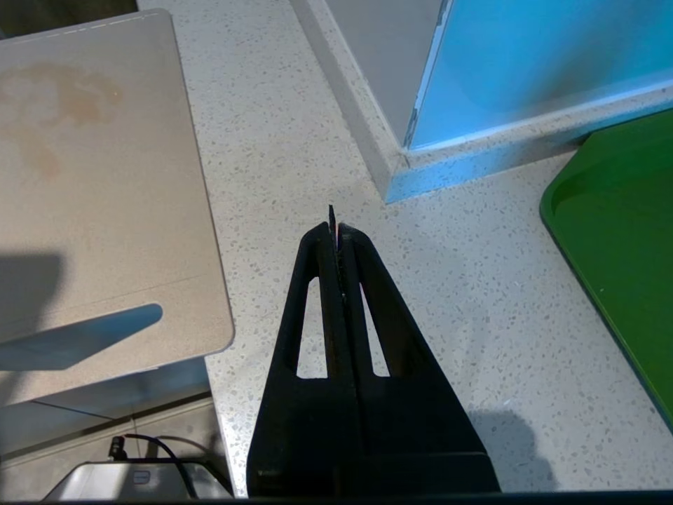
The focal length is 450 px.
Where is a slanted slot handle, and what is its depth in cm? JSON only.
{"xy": [60, 339], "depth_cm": 34.5}
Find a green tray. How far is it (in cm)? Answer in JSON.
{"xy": [662, 267], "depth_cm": 34.6}
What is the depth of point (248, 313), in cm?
34.5
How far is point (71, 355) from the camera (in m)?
0.340
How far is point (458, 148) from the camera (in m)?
0.345
